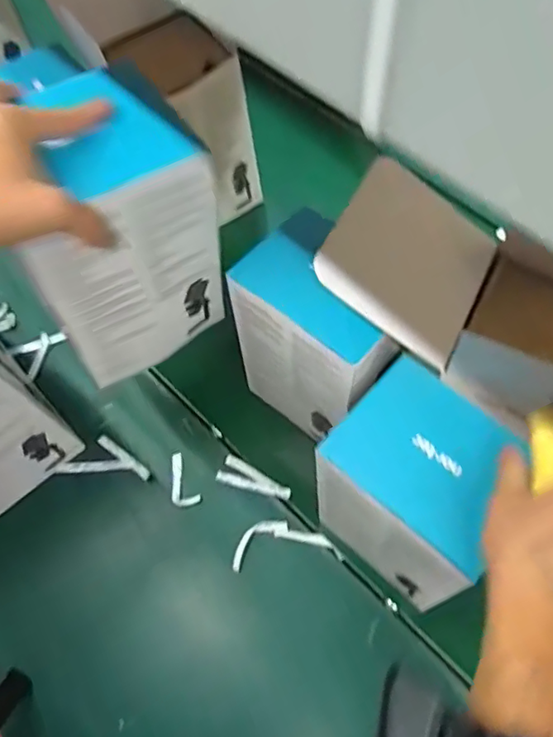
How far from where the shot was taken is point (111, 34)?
25.16 inches

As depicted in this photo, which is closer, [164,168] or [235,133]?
[164,168]

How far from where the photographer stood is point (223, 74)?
25.53 inches

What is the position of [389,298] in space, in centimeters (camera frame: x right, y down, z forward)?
(12.1, -7.4, 58.1)

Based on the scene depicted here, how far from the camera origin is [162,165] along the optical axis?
40.6 cm

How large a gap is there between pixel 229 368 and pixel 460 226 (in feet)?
1.288

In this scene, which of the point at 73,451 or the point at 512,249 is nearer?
the point at 512,249

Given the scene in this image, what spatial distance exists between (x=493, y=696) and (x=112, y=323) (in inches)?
15.65

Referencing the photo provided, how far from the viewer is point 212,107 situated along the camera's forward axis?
2.187ft

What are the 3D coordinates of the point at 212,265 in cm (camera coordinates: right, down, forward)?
(-5.8, -9.5, 52.4)

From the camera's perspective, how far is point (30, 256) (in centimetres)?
40.4

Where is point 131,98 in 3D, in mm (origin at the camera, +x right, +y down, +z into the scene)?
(-107, -202, 431)

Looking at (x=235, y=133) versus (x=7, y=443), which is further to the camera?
(x=235, y=133)

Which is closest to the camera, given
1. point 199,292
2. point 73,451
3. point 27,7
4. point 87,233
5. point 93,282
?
point 87,233

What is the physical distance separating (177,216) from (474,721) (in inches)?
15.23

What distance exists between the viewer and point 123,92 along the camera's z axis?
0.435 m

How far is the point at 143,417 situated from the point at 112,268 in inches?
11.70

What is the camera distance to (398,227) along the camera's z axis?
54.0cm

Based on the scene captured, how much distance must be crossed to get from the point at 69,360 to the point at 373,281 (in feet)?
1.396

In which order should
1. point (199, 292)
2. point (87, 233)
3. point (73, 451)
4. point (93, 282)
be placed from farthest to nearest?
point (73, 451), point (199, 292), point (93, 282), point (87, 233)

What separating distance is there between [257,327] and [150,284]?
0.103 meters

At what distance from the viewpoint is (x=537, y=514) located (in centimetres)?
29.6

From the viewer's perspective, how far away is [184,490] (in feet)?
2.132
